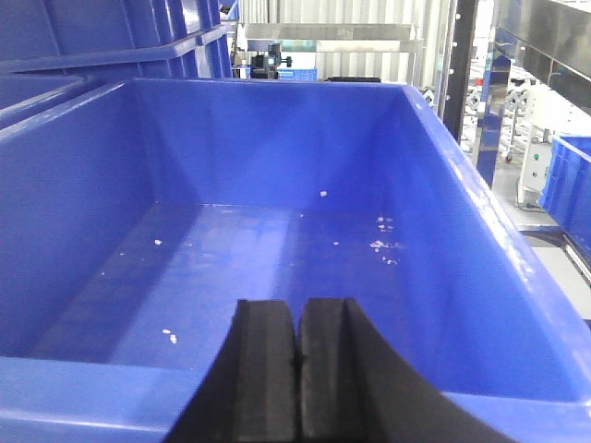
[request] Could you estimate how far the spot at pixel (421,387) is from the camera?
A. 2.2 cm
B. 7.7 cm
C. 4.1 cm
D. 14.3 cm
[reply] B
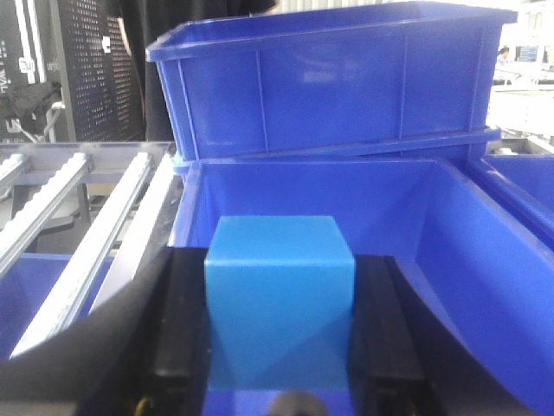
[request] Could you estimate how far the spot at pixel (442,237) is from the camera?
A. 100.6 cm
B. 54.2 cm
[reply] B
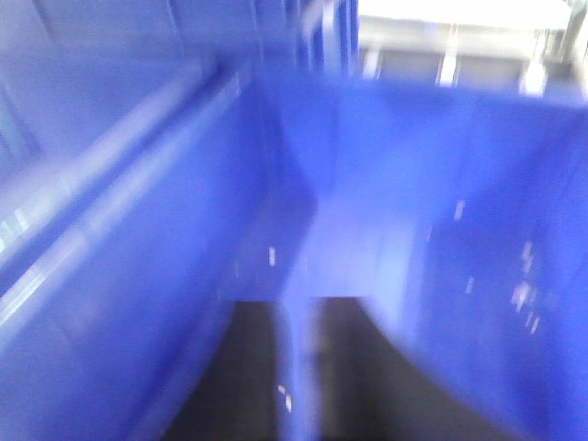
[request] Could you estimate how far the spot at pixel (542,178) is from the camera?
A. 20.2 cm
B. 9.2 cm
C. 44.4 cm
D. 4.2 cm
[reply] C
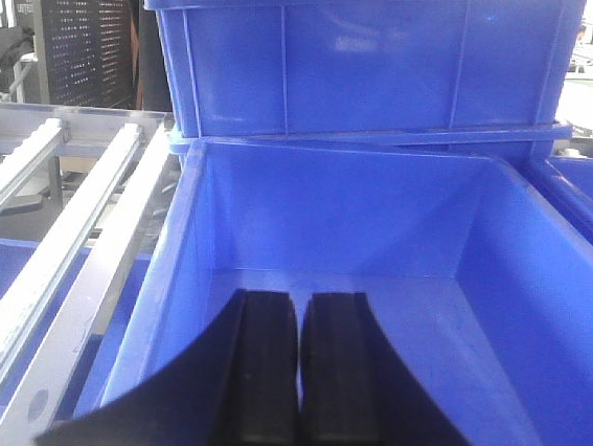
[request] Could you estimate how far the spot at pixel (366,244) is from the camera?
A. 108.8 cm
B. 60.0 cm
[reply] B
